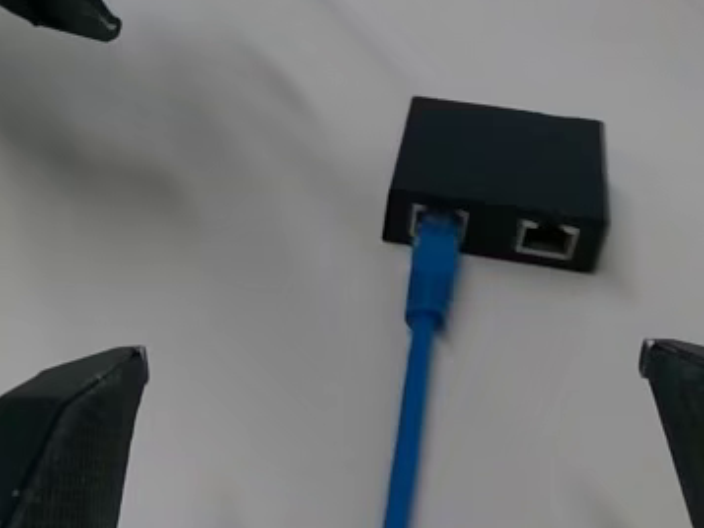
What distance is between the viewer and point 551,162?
205 mm

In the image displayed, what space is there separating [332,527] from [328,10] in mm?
199

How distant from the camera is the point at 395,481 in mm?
149

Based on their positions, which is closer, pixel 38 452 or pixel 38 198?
pixel 38 452

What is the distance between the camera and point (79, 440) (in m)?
0.075

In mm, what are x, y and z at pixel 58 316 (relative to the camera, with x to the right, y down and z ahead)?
(-69, 12, 178)

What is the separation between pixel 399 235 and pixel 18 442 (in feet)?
0.463

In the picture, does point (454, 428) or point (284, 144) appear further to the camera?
point (284, 144)

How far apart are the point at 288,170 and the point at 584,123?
8.3 centimetres

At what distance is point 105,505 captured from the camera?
0.273ft

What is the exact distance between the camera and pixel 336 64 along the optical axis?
26.1 cm

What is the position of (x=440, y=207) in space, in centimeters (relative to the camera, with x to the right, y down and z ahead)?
(2.2, -1.4, 19.4)

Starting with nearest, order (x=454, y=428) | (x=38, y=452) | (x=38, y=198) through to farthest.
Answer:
(x=38, y=452)
(x=454, y=428)
(x=38, y=198)

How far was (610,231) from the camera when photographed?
21.1 centimetres

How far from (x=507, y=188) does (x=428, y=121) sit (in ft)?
0.107

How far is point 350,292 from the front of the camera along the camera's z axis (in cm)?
18.9

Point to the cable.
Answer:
(403, 477)

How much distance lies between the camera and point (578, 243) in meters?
0.194
